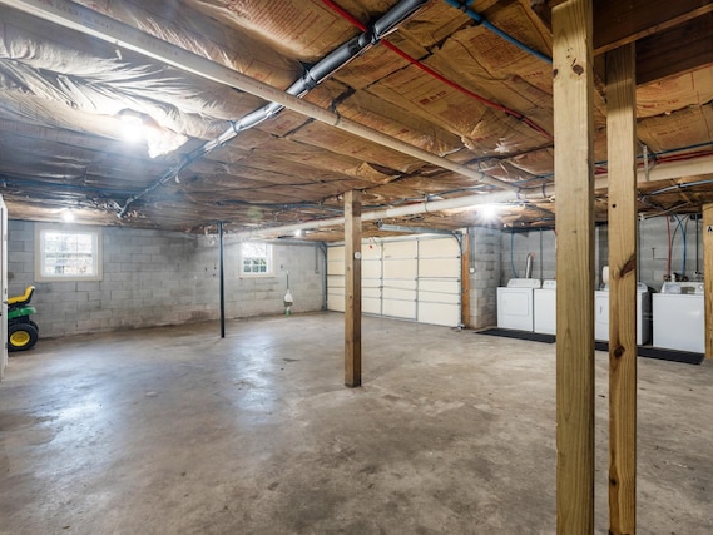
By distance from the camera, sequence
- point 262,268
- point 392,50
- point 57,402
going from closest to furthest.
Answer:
1. point 392,50
2. point 57,402
3. point 262,268

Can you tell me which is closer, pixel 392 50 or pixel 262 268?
pixel 392 50

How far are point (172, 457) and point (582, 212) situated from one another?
2.67m

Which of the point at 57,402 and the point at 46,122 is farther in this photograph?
the point at 57,402

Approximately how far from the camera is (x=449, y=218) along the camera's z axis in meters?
5.88

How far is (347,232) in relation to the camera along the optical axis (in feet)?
12.0

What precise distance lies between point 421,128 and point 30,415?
387 centimetres

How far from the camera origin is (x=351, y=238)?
3613 millimetres

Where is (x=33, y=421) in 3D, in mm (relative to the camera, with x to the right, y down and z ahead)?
(-2645, 1260, 2838)

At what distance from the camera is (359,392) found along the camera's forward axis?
139 inches

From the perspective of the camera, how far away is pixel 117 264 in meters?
6.82

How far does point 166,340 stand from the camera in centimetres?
600

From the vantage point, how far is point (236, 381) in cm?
388

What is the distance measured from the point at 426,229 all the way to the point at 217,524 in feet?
19.4

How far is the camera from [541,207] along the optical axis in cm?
475

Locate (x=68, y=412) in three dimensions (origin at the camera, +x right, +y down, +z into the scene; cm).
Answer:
(-251, 126, 302)

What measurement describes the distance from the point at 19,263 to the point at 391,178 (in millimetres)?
6630

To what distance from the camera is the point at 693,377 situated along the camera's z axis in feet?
13.4

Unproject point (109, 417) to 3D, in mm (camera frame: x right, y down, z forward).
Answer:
(-2069, 1259, 2926)

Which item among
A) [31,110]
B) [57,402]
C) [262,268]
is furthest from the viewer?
[262,268]

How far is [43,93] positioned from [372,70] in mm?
1404

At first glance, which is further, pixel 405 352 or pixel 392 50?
pixel 405 352

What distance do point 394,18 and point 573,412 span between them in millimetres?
1241
